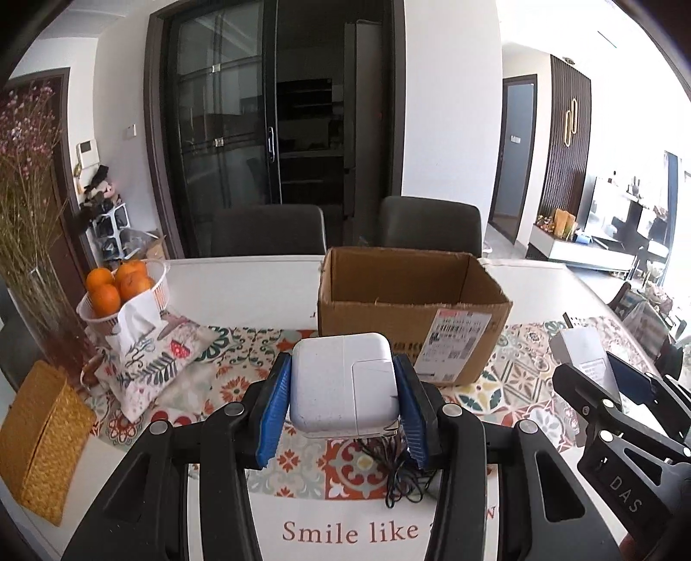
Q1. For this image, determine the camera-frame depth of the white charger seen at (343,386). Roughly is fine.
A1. Roughly 10 centimeters.

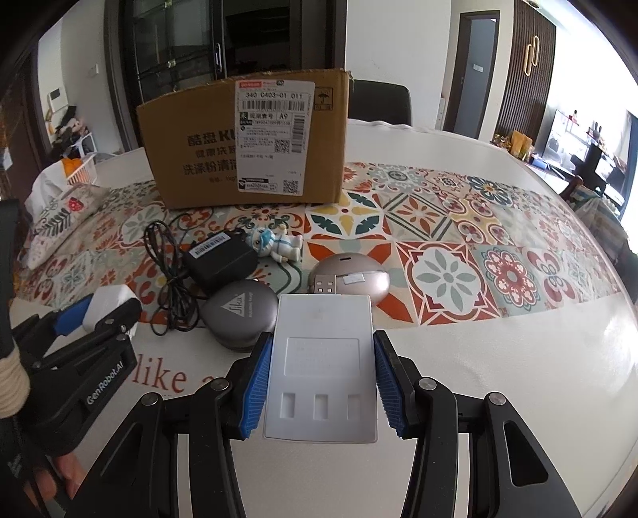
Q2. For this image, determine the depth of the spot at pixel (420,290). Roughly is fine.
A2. Roughly 20 centimeters.

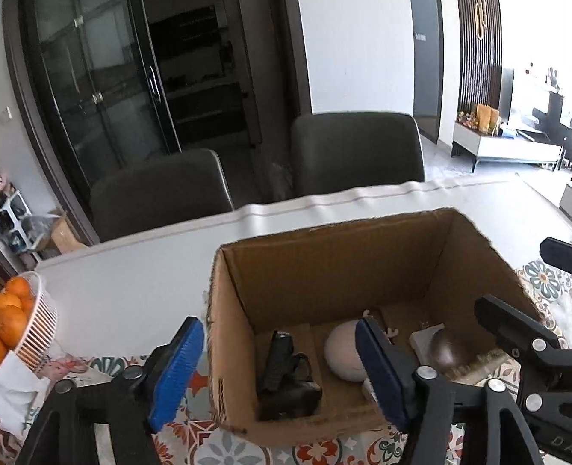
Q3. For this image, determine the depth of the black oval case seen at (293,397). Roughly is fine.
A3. Roughly 21 centimeters.

